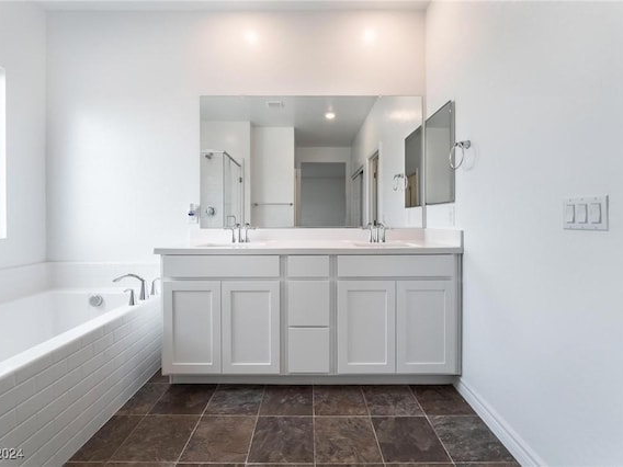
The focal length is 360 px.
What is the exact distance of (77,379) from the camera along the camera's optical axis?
5.08 feet

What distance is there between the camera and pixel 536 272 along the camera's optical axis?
4.39ft

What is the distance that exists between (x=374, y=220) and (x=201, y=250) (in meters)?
1.25

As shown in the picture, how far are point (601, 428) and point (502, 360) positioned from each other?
1.76 feet

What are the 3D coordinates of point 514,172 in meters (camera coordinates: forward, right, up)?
(1.48, 0.84, 0.25)

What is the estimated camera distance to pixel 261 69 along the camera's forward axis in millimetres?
2577

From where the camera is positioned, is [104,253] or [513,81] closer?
[513,81]

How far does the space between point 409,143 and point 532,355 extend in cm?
167

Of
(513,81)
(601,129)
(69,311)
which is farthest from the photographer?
(69,311)

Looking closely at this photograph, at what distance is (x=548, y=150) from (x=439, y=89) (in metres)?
1.23

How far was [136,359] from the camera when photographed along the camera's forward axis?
2.06 m

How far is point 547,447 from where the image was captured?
130 cm

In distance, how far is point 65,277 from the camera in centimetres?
261

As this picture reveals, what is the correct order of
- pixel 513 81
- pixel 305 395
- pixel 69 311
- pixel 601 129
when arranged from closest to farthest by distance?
1. pixel 601 129
2. pixel 513 81
3. pixel 305 395
4. pixel 69 311

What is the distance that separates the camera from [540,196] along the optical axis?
4.33 ft

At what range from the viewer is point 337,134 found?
8.54ft

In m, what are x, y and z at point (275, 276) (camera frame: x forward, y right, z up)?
(2.02, -0.20, -0.24)

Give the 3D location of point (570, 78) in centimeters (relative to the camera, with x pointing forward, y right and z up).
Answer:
(117, 85, 51)

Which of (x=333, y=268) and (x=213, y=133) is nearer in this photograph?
(x=333, y=268)

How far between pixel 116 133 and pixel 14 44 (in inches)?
30.4

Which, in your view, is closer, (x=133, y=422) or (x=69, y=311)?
(x=133, y=422)

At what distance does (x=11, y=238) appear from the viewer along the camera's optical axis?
2.35 metres

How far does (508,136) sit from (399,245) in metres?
1.00
